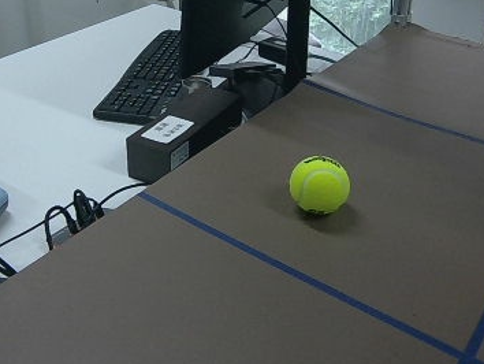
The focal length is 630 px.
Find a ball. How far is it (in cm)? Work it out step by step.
Location: (317, 179)
Endpoints: (290, 185), (349, 185)
Apparent size = 349 − 290 = 59 px
True size ≈ 6.7 cm
Distance from the camera = focal length × true size ÷ apparent size = 630 × 6.7 ÷ 59 = 71.5 cm
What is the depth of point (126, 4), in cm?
241.0
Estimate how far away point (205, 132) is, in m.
1.014
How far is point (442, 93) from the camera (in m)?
1.038
